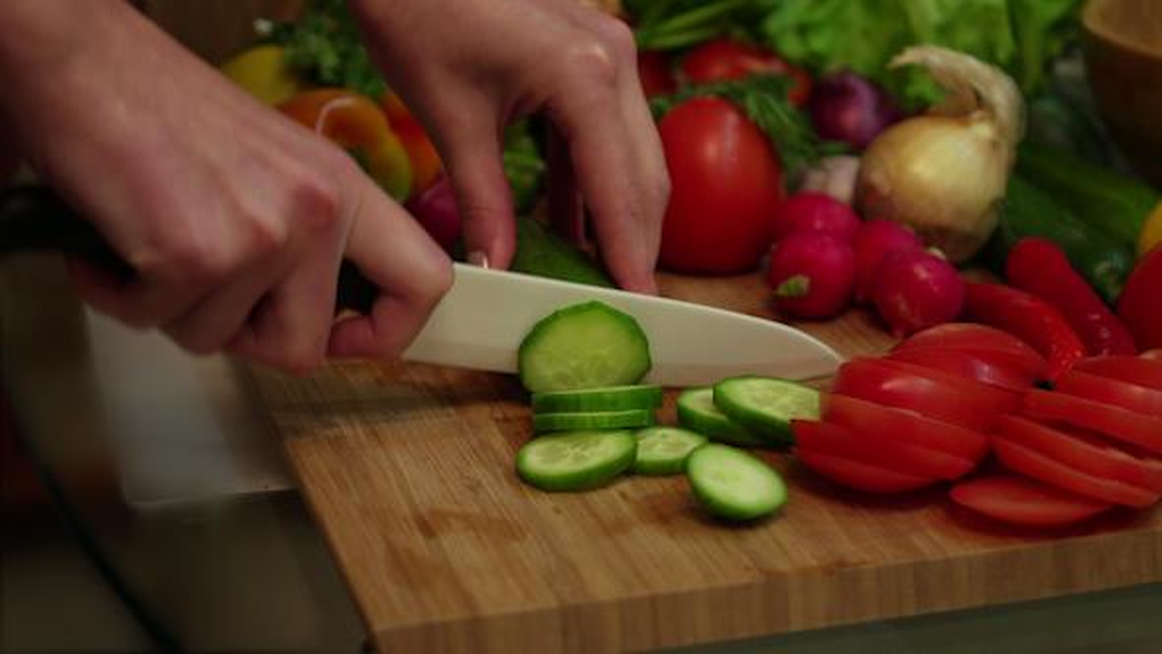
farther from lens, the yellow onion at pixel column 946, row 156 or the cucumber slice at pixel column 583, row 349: The yellow onion.
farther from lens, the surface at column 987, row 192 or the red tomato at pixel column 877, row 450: The surface at column 987, row 192.
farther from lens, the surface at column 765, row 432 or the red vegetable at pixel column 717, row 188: The red vegetable at pixel column 717, row 188.
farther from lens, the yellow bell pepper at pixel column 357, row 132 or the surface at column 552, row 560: The yellow bell pepper at pixel column 357, row 132.
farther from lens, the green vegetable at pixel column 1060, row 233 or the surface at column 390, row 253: The green vegetable at pixel column 1060, row 233.
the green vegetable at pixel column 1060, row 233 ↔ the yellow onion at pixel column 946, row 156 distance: 0.063 meters.
